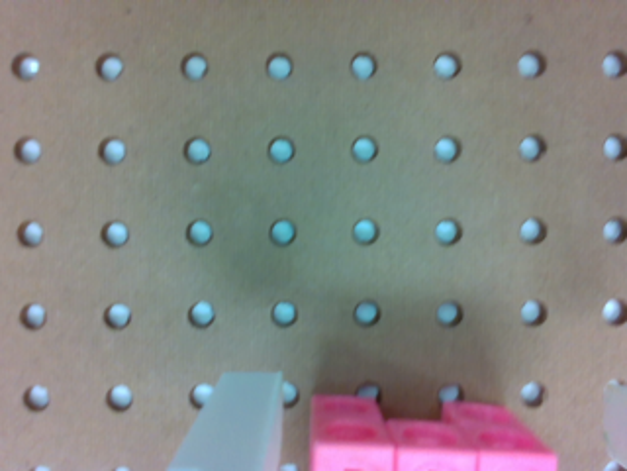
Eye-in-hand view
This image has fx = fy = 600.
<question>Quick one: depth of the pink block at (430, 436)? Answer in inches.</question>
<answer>5.7 in</answer>
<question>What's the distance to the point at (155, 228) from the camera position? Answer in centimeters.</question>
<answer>17.0 cm</answer>
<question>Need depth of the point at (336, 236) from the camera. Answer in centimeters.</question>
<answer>17.0 cm</answer>
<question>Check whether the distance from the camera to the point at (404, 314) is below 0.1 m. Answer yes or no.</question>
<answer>No</answer>
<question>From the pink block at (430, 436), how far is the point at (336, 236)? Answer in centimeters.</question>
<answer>5.8 cm</answer>
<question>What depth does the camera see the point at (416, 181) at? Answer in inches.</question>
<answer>6.7 in</answer>
